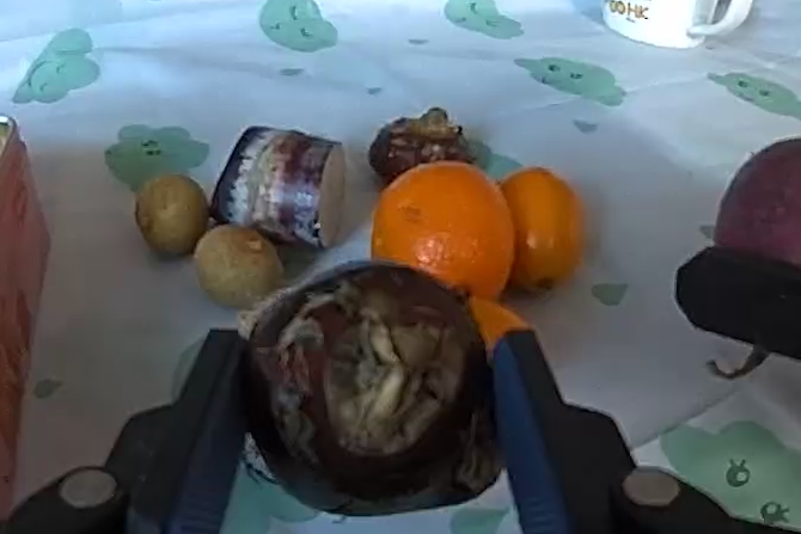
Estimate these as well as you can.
**If a portrait-mode effect kept the foreground crisp and blurred the background, which of the small yellow-brown fruit at (242, 267) or the rough brown taro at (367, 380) would end up blurrier? Answer in JSON.**
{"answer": "the small yellow-brown fruit"}

**If the small yellow-brown fruit at (242, 267) were nudged slightly to the left from the camera's view, would the small yellow-brown fruit at (242, 267) and the rough brown taro end up further apart or closer together? Answer in JSON.**
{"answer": "further apart"}

**Suppose the small yellow-brown fruit at (242, 267) and the rough brown taro were shifted, keeping their distances from the camera, so it looked straight through both. Which would be at the back, the small yellow-brown fruit at (242, 267) or the rough brown taro? Answer in JSON.**
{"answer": "the small yellow-brown fruit"}

**As a shutter curtain closes across the frame starting from the left, which is hidden last, the rough brown taro or the small yellow-brown fruit at (242, 267)? Answer in JSON.**
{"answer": "the rough brown taro"}

